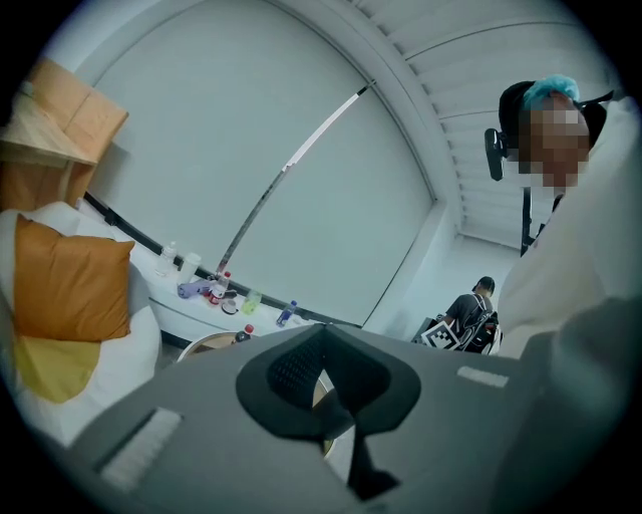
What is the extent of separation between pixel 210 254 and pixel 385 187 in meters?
1.52

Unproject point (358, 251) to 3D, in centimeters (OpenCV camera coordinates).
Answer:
(32.3, -1.2, 135.2)

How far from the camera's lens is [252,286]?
0.96 meters

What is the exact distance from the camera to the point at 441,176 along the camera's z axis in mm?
1510

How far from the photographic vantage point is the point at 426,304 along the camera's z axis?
2.17m

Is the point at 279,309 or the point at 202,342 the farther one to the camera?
the point at 279,309

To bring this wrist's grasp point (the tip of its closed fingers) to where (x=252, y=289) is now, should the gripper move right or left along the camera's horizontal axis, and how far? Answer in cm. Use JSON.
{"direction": "left", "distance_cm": 45.3}

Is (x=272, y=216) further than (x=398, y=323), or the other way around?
(x=398, y=323)

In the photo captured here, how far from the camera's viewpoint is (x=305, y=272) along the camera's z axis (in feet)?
3.72

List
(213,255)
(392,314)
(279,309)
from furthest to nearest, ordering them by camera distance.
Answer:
(392,314) → (279,309) → (213,255)

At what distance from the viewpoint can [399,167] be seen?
4.459 feet

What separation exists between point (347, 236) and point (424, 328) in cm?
156.5

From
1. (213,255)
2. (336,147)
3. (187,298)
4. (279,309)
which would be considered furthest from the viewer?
(279,309)

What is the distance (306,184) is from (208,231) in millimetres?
680

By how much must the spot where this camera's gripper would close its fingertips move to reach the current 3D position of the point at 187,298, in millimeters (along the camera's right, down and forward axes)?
(-705, 182, 495)

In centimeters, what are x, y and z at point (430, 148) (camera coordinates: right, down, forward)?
(121.0, -117.8, 128.3)

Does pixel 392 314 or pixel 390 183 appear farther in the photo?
pixel 392 314

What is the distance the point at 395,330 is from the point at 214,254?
2.25 m

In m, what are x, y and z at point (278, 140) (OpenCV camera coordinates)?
(-0.276, -0.699, 0.791)

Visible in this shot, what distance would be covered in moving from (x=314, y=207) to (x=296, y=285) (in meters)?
0.59

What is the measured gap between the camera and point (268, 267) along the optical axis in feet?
3.22

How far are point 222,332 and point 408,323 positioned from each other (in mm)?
2439

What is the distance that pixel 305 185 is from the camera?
3.145 feet

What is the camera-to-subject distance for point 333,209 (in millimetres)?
1109

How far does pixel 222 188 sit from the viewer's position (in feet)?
2.38

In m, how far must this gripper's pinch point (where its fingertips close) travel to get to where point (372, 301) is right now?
1.76

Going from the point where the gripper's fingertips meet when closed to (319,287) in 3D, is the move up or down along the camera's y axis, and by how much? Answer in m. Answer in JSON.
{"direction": "down", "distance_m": 0.237}
